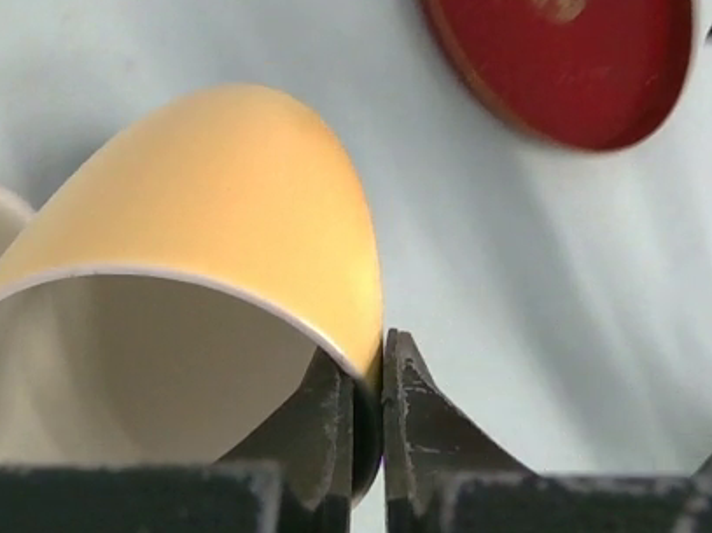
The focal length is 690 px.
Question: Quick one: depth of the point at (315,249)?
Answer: 0.130 metres.

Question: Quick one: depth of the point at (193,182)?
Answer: 0.129 metres.

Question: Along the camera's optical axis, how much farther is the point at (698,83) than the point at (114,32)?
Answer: 0.249 metres.

